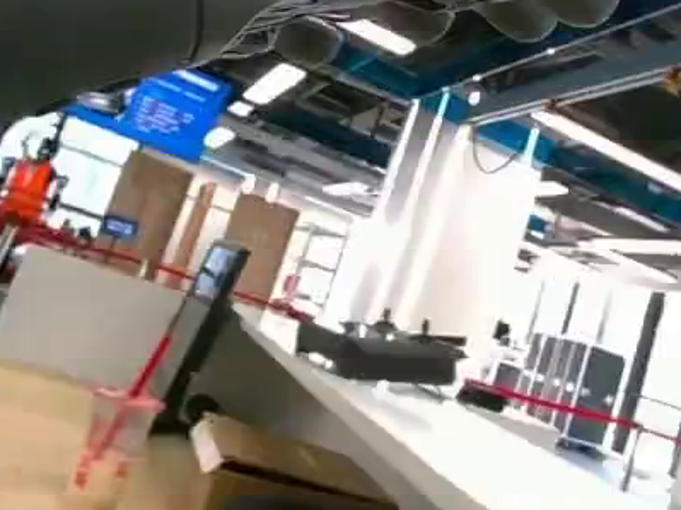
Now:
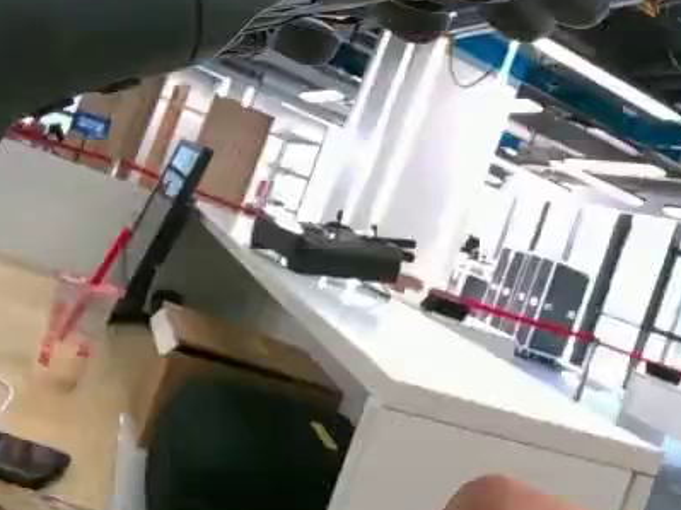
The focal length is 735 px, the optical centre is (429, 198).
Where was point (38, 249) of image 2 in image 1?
[71, 358]
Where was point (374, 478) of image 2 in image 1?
out of view
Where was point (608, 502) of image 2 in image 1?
out of view
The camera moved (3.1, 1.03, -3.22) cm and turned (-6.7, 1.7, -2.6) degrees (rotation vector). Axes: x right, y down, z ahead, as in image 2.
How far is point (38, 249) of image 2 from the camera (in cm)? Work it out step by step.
Match in image 1: (71, 358)
Lens distortion: small
Corrected for the turn = (71, 358) rotated by (6.7, -1.7, 2.6) degrees = (45, 255)
Disparity in x = 45 - 38 = 7 px, too small to triangulate
Estimated depth ≈ 151.0 cm
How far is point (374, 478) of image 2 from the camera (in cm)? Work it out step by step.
Match in image 1: out of view, so can't triangulate
Estimated depth ≈ 38.4 cm
